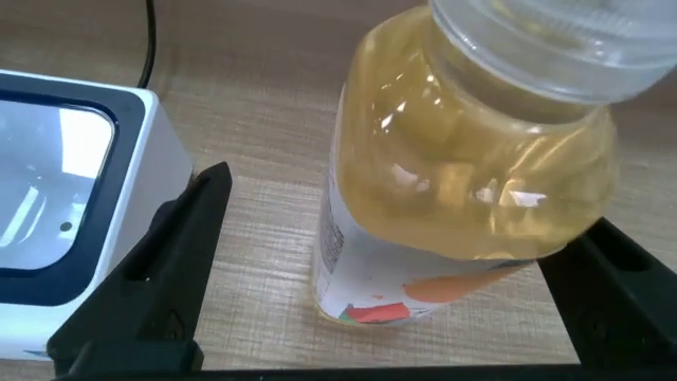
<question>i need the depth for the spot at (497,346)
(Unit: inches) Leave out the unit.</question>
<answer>8</answer>
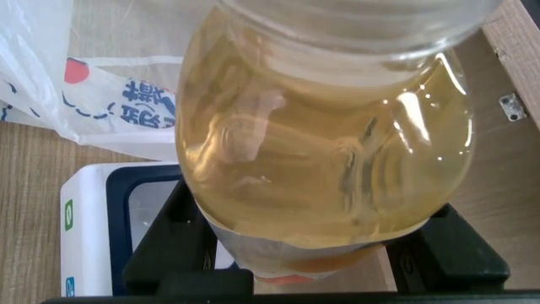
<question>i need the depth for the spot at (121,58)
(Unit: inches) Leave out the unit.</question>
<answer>10</answer>
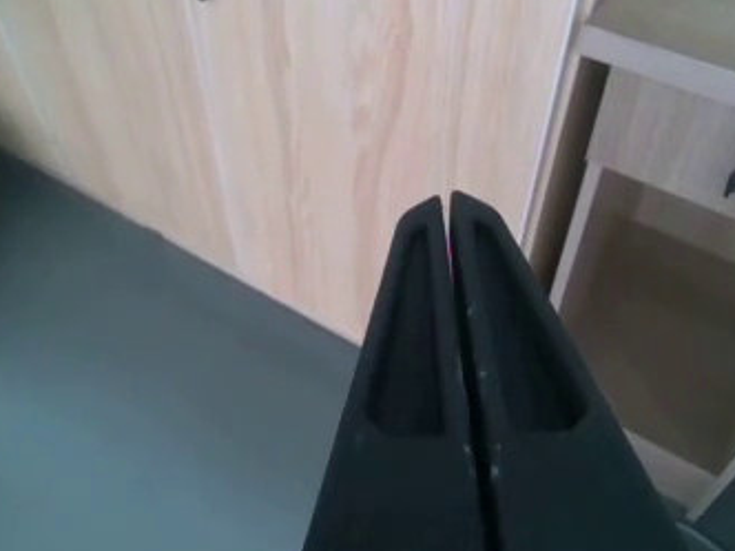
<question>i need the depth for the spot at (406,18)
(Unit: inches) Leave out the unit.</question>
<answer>25</answer>
